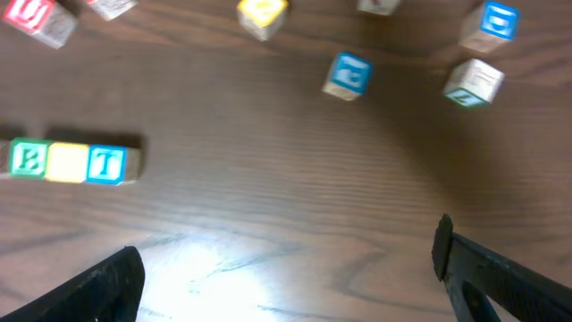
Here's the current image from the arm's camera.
[request] How far away does the yellow cube at (256, 22) sit from the point where this was shot (centimeters)? Tell me briefly.
[reply] 25.3 cm.
[request] How wide is the blue-framed cube at (108, 156) where the fingers would close on it (centimeters)? Tell me briefly.
[reply] 3.1 cm
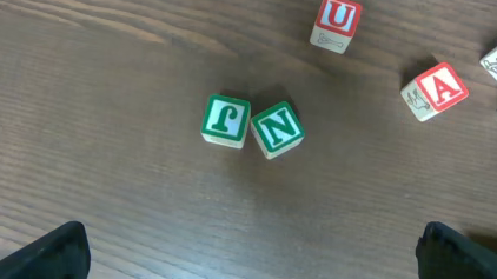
[request] How far away does the green cube at (277, 127) sit from the point where this was shot (centimeters)? Tell me briefly.
[reply] 26.8 cm.
[request] How wide is the green cube at (277, 127) where the fingers would close on it (centimeters)? Tell me briefly.
[reply] 3.1 cm
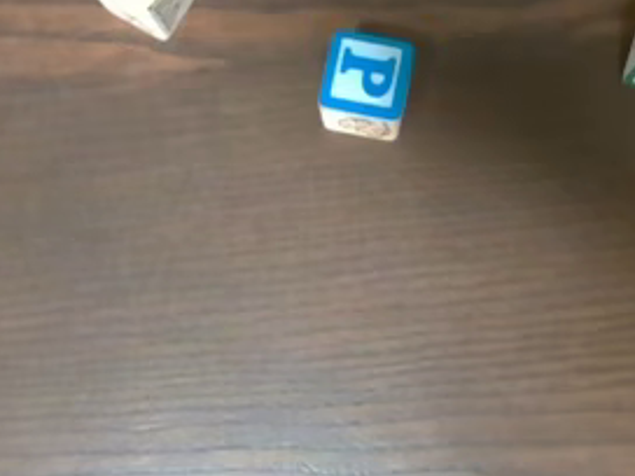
[request] How far away does the blue-framed cube at (370, 61) sit from the point where this was shot (centimeters)? Tell me briefly.
[reply] 27.4 cm.
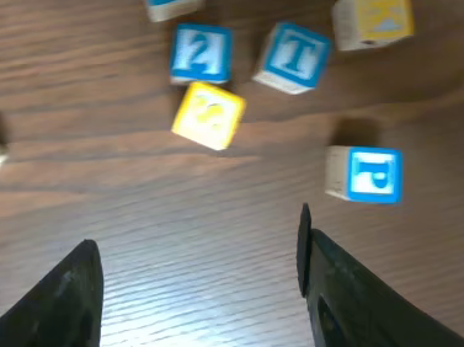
[request] How far away does the blue-edged block at (201, 64) sit from the point where this was shot (centimeters)? Tell me briefly.
[reply] 21.7 cm.
